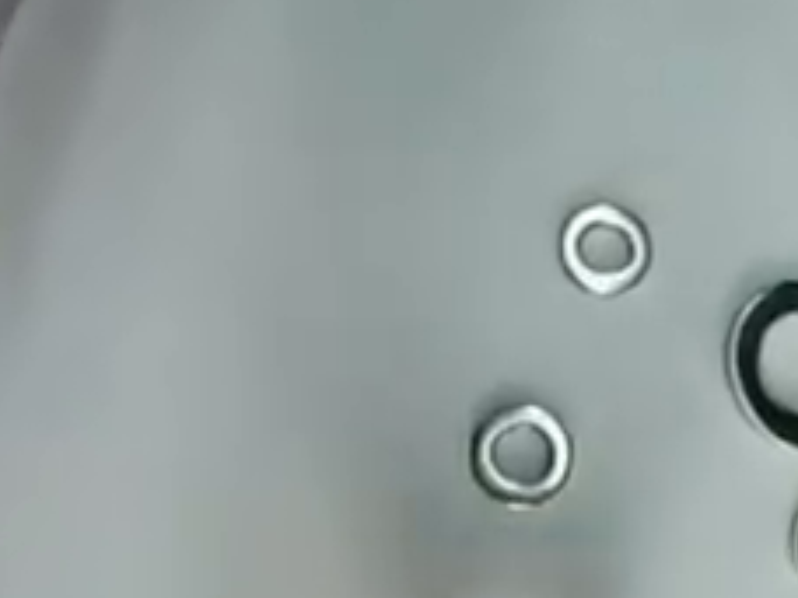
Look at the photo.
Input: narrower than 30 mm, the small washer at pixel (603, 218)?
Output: yes
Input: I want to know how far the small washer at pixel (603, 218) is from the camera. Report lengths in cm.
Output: 14.9 cm
